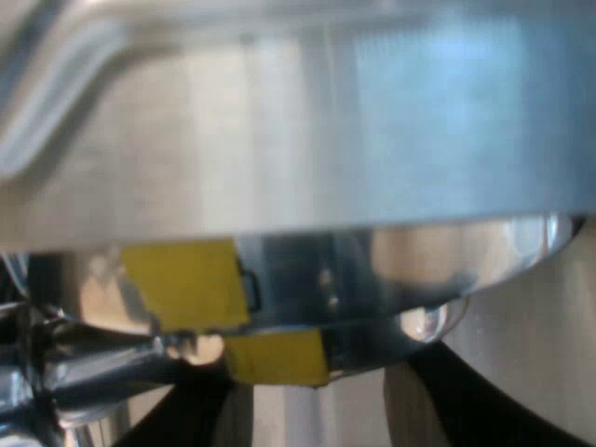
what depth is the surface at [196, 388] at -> roughly 8.6 centimeters
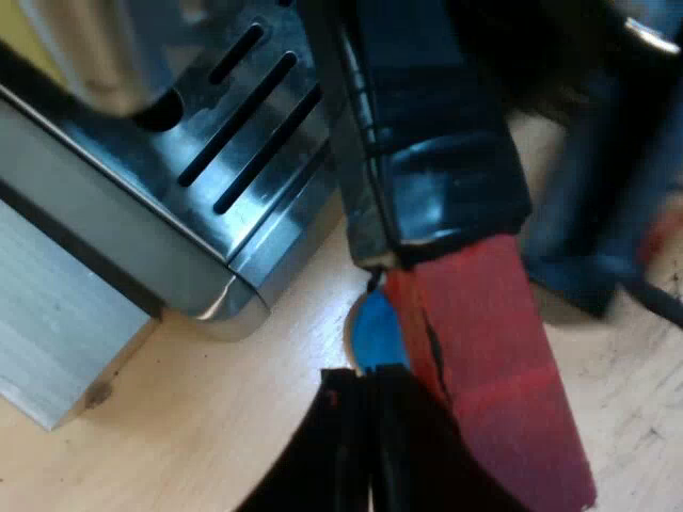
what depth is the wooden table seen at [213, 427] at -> roughly 27.8 centimeters
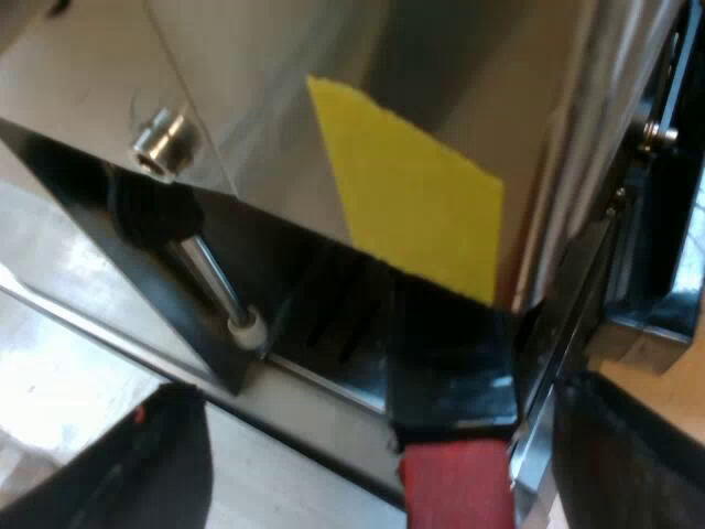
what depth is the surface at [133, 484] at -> roughly 8.8 centimeters
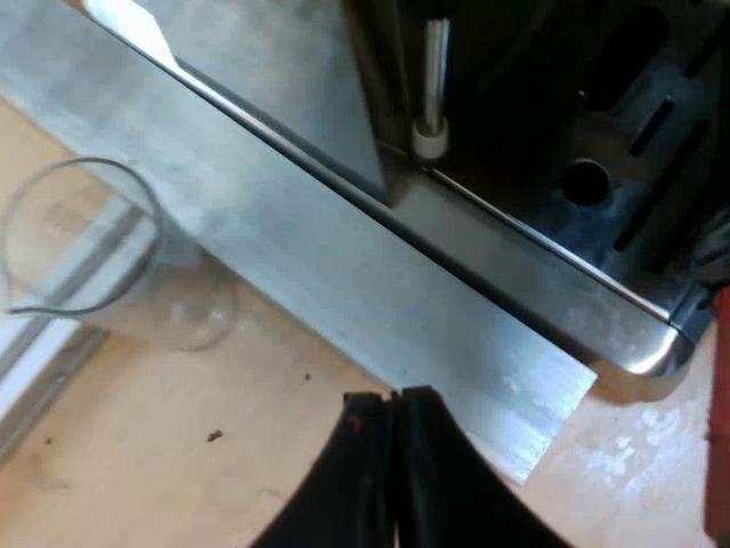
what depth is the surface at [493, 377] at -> roughly 26.1 centimeters
